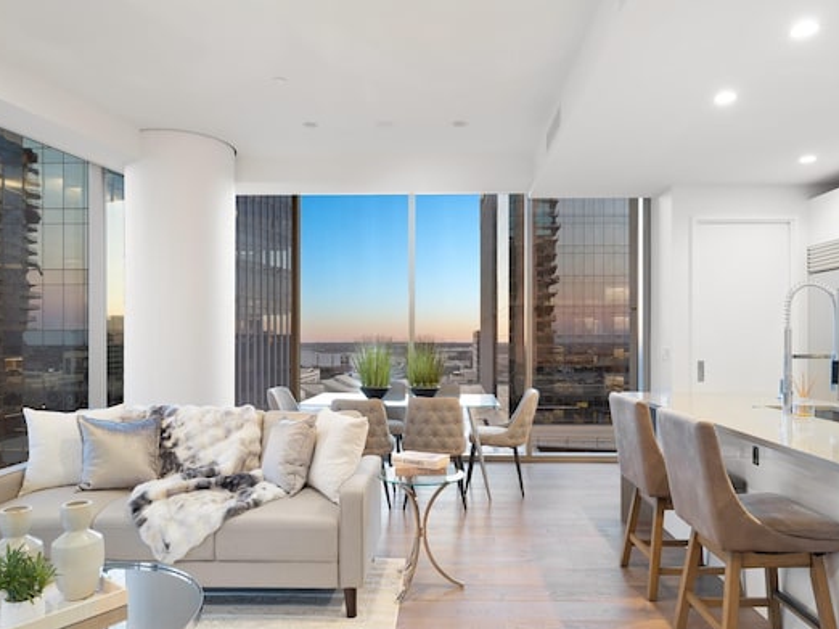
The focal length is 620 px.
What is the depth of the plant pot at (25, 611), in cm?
162.9
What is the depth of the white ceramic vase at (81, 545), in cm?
175.3
